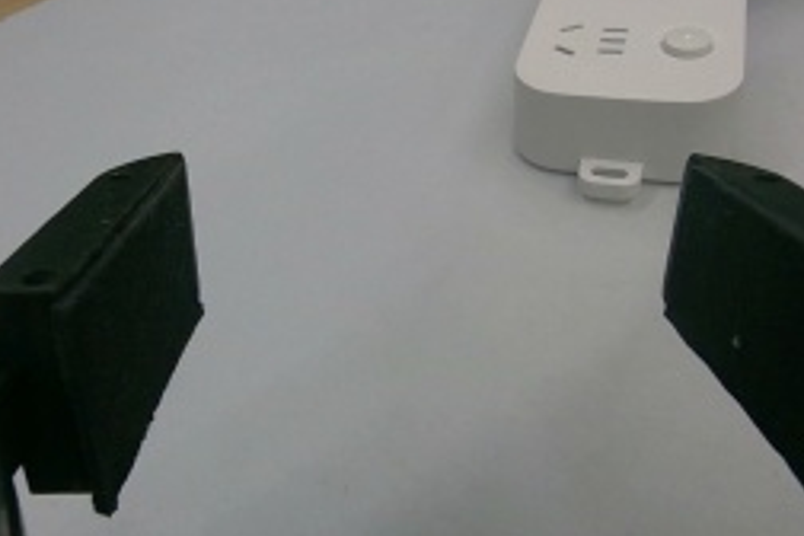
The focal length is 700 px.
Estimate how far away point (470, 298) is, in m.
0.206
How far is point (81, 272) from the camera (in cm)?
7.5
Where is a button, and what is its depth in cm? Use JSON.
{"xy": [684, 43], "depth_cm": 21.9}
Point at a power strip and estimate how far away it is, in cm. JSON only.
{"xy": [630, 68], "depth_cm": 21.7}
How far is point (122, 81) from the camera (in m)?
0.332
